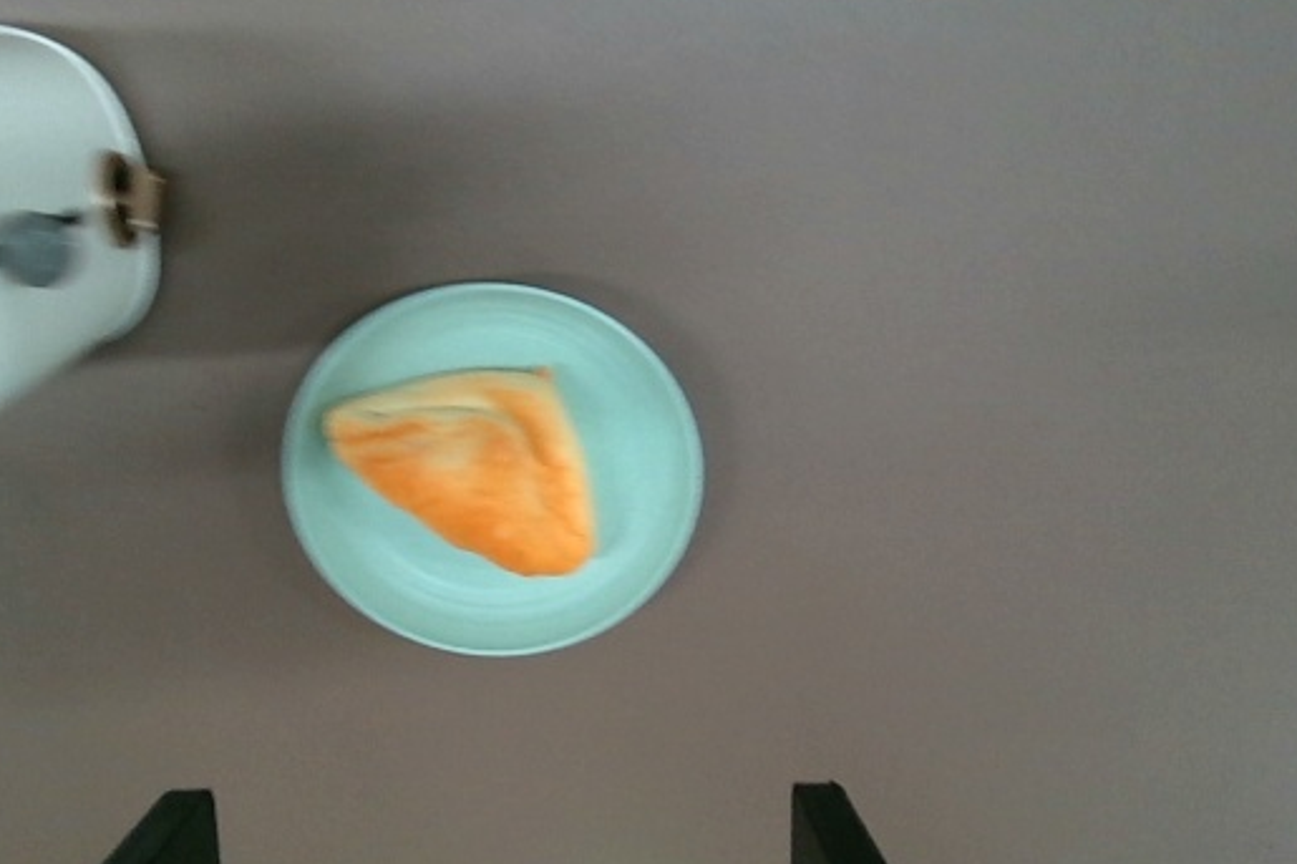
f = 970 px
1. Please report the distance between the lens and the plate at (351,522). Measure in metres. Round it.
0.49 metres.
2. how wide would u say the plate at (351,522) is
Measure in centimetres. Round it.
20 centimetres.
